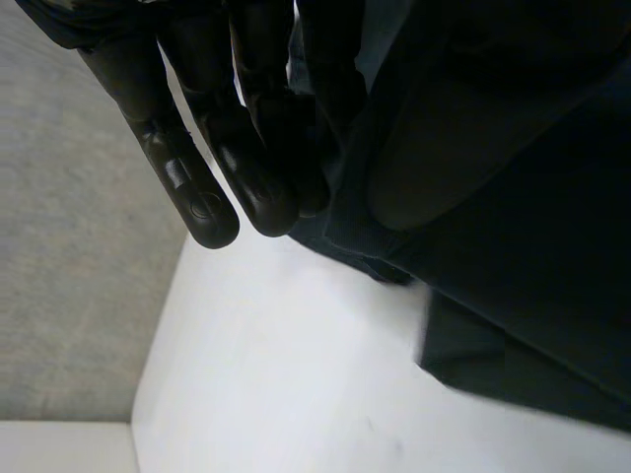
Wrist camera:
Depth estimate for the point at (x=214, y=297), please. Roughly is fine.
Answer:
51 centimeters
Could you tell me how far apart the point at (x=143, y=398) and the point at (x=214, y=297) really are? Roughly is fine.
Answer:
30 centimeters
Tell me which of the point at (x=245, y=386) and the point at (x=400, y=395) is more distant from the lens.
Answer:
the point at (x=245, y=386)
